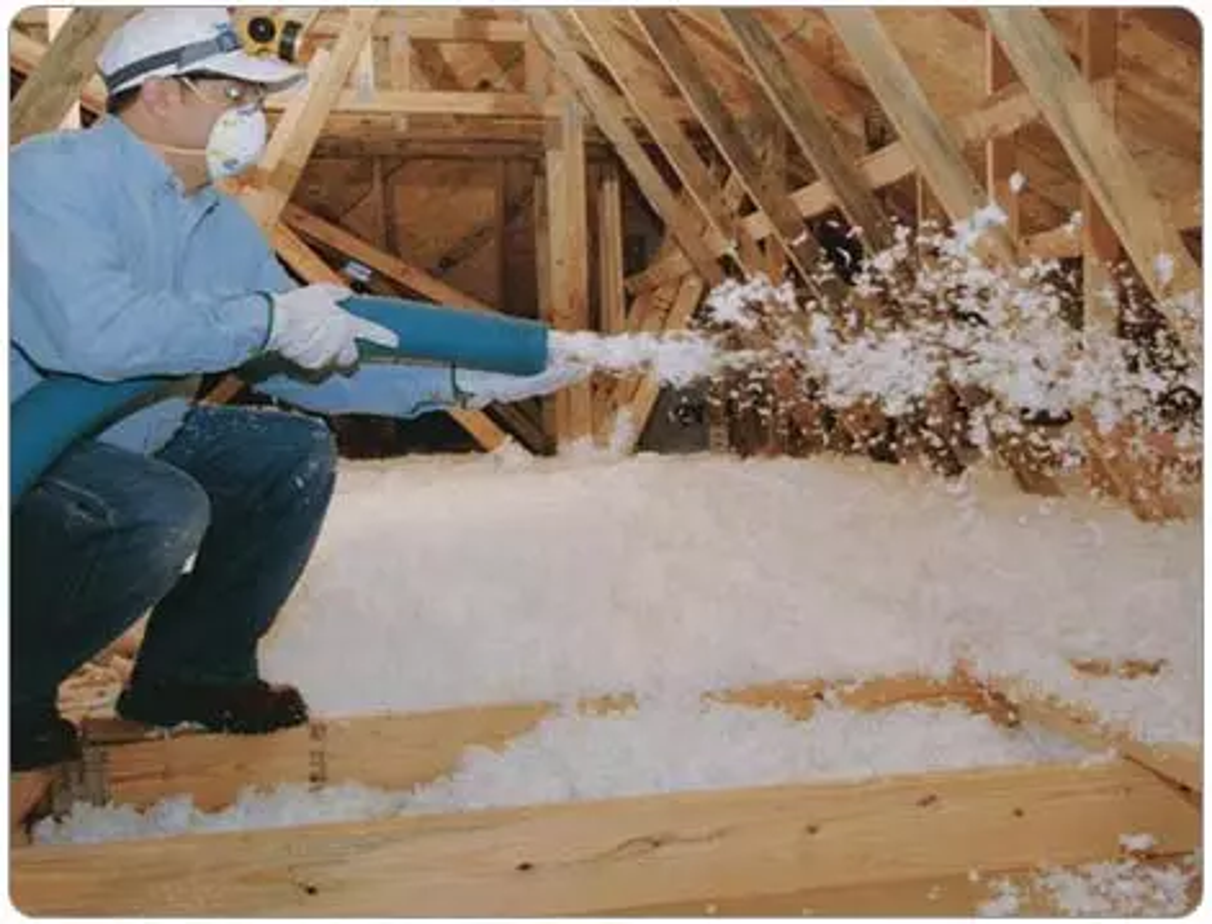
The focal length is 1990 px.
Prompt: The work boot at 214,706, length end to end? Roughly is fine.
Response: Around 28 centimeters

